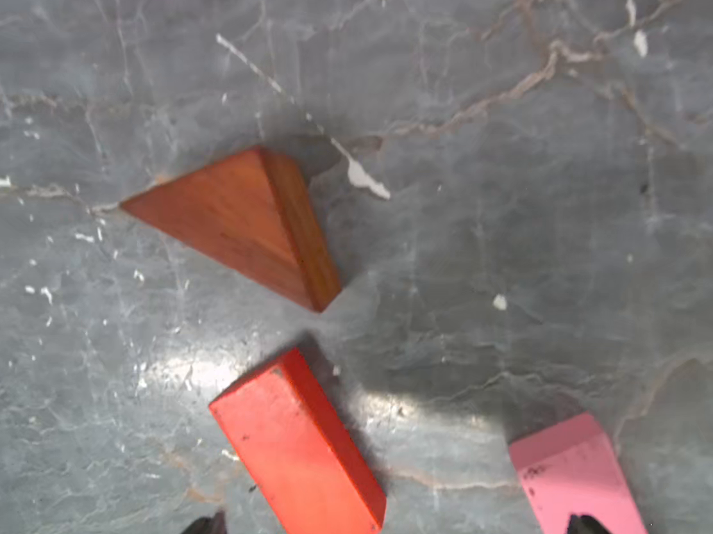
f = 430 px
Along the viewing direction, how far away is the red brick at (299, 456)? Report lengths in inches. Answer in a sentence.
The red brick at (299, 456) is at a depth of 5.3 inches.
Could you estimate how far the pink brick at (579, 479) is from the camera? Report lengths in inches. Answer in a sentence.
The distance between the camera and the pink brick at (579, 479) comes out to 4.7 inches.
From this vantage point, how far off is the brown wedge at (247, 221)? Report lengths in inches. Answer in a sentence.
The brown wedge at (247, 221) lies at roughly 4.4 inches from the camera.
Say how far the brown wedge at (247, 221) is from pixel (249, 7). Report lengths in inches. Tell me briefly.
Straight-line distance, the brown wedge at (247, 221) to pixel (249, 7): 2.6 inches.
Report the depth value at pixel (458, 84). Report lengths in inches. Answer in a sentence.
Along the camera's viewing axis, pixel (458, 84) is 5.0 inches out.
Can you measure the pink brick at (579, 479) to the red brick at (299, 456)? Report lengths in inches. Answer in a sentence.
The vector from the pink brick at (579, 479) to the red brick at (299, 456) has a length of 3.4 inches.
